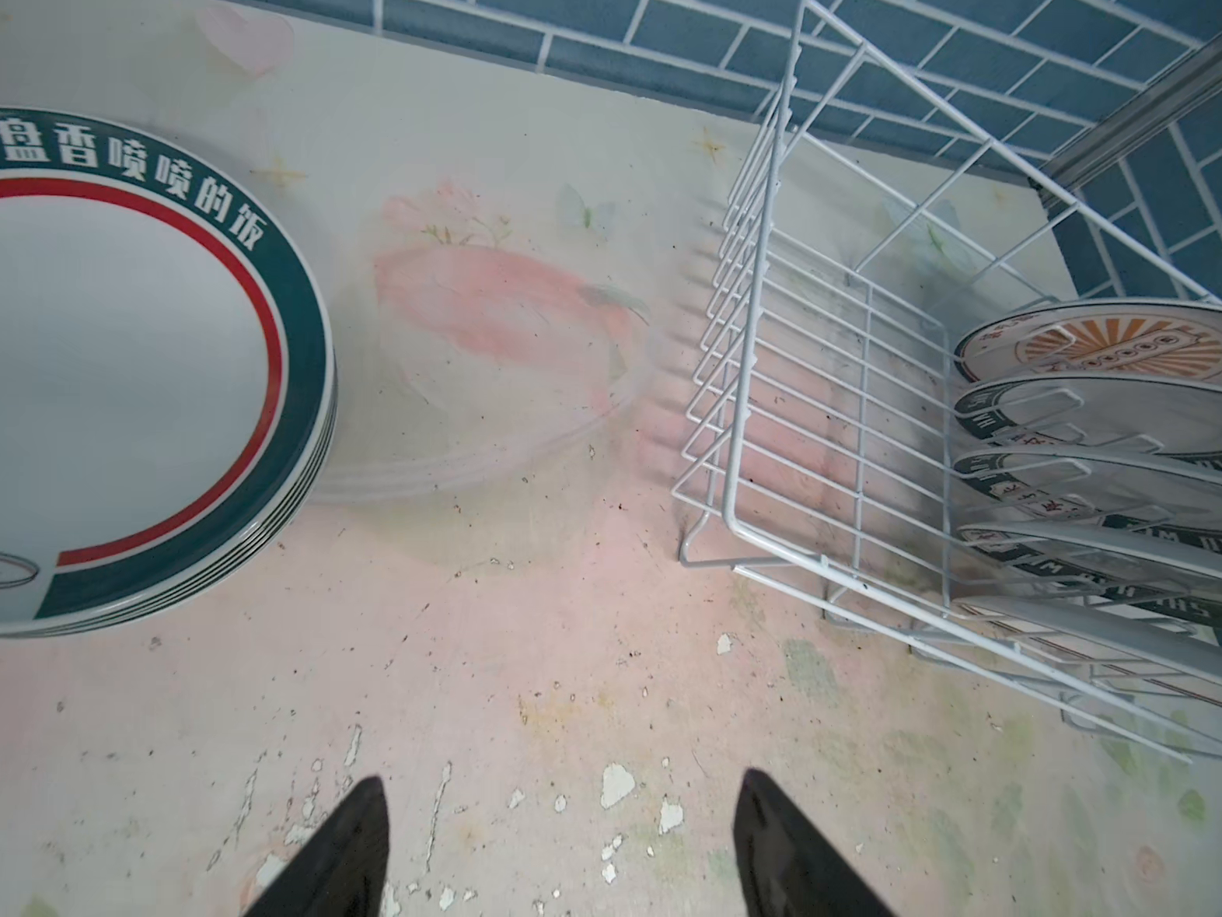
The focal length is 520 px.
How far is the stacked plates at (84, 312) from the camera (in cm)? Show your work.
Actual span ≈ 19.8 cm
Endpoints: (84, 117), (84, 631)
Span in pixels = 631 - 117 = 514 px
Distance from the camera = focal length * actual span / span in pixels = 520 * 19.8 / 514 = 20.0 cm
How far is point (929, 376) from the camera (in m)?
0.445
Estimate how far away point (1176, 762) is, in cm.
42.4
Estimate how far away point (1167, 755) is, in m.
0.420
